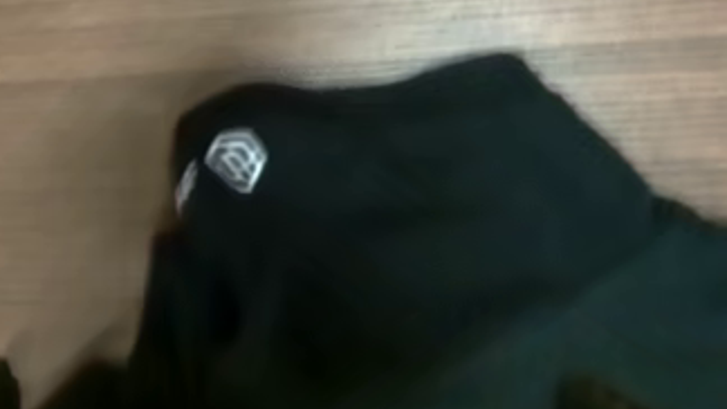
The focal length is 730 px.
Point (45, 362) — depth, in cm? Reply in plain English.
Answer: Point (45, 362) sits 26 cm from the camera.
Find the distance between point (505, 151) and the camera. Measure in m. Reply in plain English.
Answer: Point (505, 151) sits 0.25 m from the camera.
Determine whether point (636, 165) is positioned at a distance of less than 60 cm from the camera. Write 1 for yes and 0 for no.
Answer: 1
